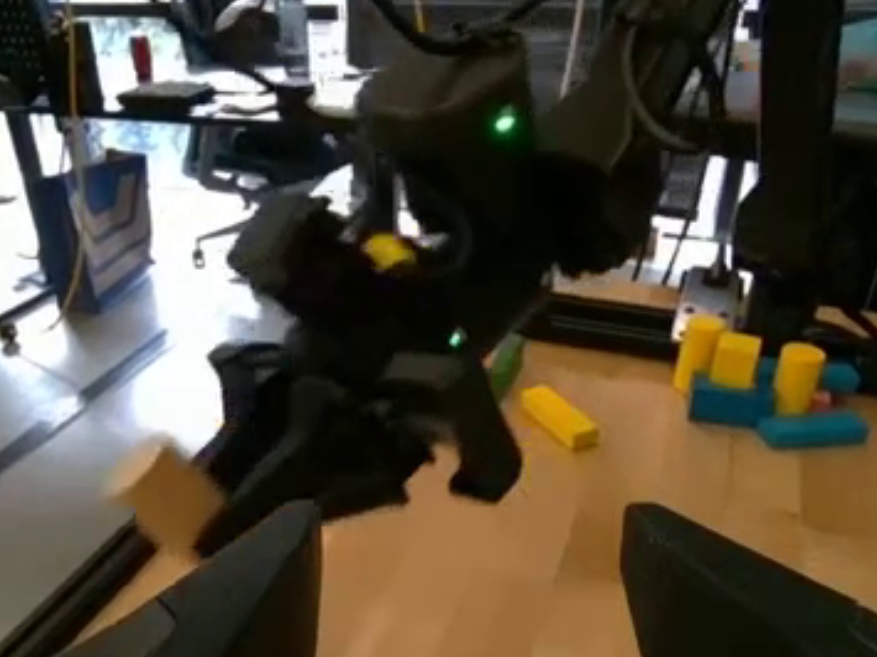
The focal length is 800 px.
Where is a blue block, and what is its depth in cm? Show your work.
Pixel: (821, 431)
Edge pixels: (762, 436), (866, 425)
Size in the image = √((866 - 762)² + (436 - 425)²) = 105 px
Physical size ≈ 7.6 cm
Distance = focal length × physical size / size in the image = 800 × 7.6 / 105 = 57.9 cm
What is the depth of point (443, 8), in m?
3.10
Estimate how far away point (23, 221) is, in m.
3.52
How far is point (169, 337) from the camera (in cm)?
264.4
